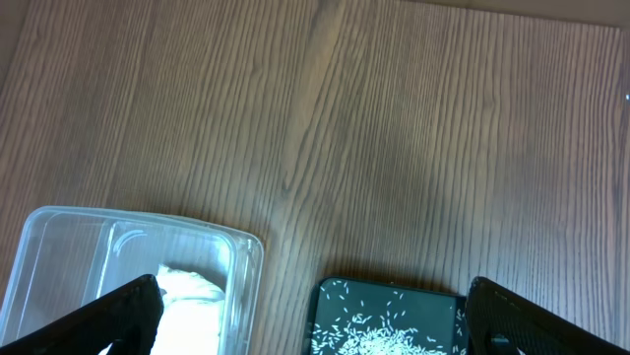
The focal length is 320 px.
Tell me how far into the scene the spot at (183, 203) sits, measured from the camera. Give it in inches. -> 14.8 inches
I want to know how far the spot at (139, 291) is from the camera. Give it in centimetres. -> 8.4 centimetres
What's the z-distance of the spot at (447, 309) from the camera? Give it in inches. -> 13.5 inches
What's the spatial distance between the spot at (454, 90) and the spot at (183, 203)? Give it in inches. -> 13.8 inches
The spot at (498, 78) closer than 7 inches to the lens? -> no
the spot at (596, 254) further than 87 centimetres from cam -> no
